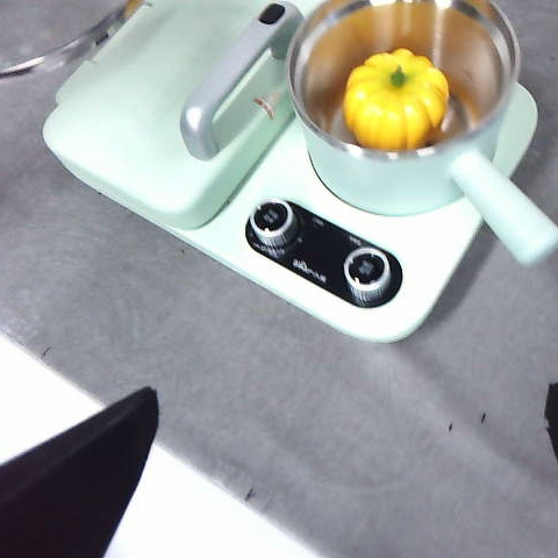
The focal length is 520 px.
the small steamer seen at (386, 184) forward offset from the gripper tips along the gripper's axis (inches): 10.3
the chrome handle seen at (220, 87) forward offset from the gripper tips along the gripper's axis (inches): 11.9
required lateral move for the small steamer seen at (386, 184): right
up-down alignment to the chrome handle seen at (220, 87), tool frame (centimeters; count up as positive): 6.2
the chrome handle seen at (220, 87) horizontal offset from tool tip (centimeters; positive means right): -9.6
